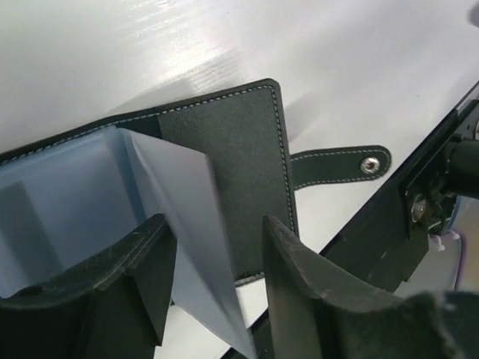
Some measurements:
Question: How much farther forward along the approach axis is the card holder at 225,124 than the fingertips?
A. 5 centimeters B. 3 centimeters
Answer: A

